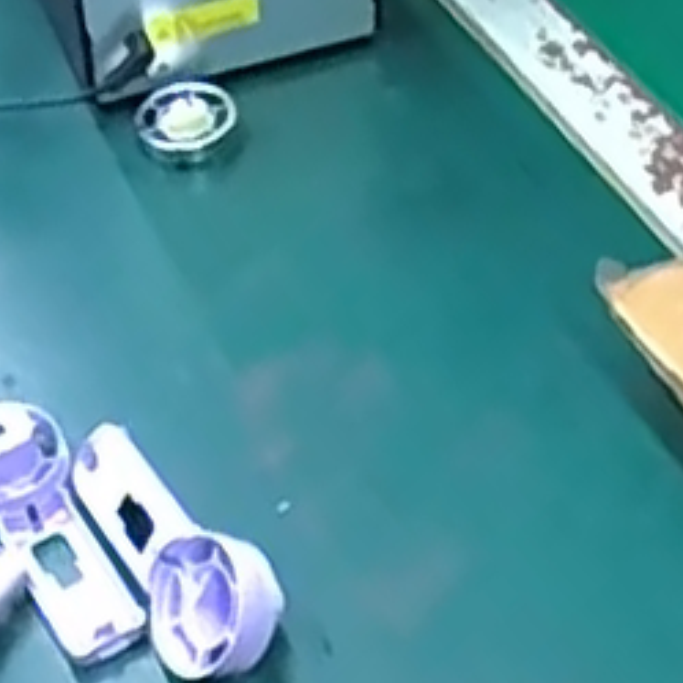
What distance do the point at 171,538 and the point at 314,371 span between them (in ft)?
0.363

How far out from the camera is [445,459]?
52.1 cm

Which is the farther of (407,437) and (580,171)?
(580,171)

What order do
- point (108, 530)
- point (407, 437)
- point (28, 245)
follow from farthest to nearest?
point (28, 245) > point (407, 437) > point (108, 530)

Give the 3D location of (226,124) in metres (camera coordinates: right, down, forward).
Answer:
(-0.046, -0.087, 0.628)

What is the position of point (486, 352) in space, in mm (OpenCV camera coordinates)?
(50, 4, 551)

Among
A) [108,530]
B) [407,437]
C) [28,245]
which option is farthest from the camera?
[28,245]

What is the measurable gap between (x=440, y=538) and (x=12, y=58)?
296mm

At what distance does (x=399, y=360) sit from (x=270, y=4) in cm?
16.9

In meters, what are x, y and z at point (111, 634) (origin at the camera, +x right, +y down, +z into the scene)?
(-0.067, 0.085, 0.459)

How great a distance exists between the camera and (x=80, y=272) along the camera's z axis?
1.953 feet

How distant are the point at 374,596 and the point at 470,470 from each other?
57 mm

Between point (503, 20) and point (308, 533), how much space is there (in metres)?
0.286

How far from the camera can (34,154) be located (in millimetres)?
630

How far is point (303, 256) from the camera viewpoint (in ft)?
1.934

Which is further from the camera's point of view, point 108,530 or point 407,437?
point 407,437

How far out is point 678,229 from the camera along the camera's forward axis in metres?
0.594

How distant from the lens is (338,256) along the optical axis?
588 mm

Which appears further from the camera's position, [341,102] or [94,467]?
[341,102]

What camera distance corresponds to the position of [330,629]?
1.565 feet

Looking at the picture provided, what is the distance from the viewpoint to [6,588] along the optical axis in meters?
0.462

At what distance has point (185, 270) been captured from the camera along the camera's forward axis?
23.34 inches

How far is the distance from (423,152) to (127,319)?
0.455 ft
